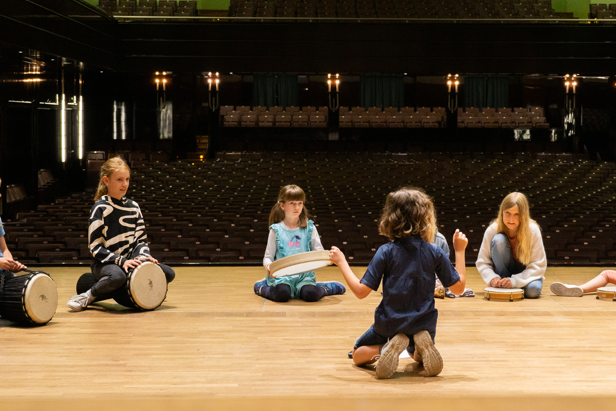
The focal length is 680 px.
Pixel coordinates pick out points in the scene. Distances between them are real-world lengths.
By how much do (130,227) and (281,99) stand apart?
16874mm

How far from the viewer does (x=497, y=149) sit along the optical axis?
20424 millimetres

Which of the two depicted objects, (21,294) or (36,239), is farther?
(36,239)

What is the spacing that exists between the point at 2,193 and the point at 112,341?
364 inches

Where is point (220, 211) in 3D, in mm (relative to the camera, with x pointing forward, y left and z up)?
(10931, 1398, -90)

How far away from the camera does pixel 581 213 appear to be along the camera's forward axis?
413 inches

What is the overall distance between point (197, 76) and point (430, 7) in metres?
7.41

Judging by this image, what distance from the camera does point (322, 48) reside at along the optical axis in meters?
18.0

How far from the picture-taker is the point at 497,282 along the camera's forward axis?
19.1 ft

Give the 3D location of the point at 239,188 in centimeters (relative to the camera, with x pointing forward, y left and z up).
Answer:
(1316, 131, 33)

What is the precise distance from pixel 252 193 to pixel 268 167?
10.5 ft

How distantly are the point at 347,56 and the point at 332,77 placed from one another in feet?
12.3

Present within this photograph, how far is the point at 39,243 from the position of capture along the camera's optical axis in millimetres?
8664

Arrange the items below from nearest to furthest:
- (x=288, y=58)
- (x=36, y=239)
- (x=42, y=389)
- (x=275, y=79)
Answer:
(x=42, y=389) → (x=36, y=239) → (x=288, y=58) → (x=275, y=79)

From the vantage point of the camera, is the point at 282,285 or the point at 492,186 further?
the point at 492,186

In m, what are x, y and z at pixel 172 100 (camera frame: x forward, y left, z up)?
(21.18, 4.21, 3.26)

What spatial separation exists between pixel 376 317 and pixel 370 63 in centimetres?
1501

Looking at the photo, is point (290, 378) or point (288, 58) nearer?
point (290, 378)

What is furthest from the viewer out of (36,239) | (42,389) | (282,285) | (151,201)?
(151,201)

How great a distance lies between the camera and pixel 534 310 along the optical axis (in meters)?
5.38

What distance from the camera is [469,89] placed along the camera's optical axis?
864 inches

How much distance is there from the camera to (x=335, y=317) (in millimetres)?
5163

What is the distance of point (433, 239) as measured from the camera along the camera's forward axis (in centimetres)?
366
